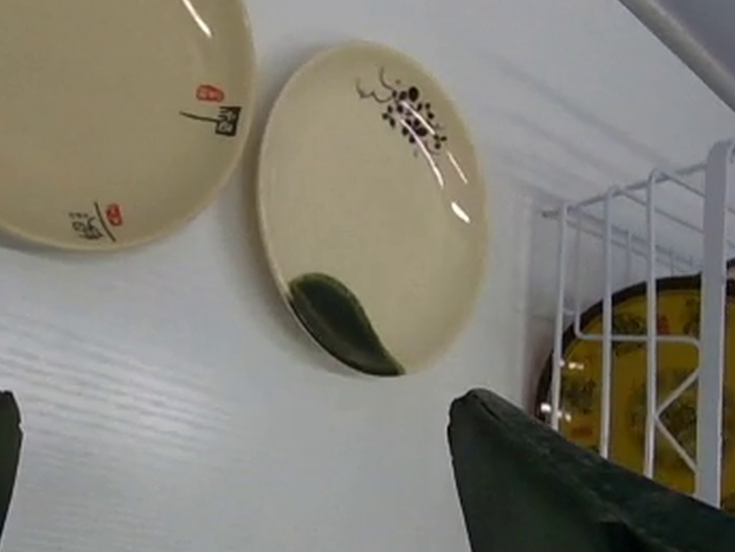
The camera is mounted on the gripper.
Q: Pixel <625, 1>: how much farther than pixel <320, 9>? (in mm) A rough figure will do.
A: 221mm
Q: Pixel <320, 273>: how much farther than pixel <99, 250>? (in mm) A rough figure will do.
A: 91mm
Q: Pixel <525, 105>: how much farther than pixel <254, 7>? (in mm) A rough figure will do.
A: 143mm
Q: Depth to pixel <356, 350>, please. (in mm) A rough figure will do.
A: 374mm
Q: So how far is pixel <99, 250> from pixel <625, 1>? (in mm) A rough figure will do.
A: 461mm
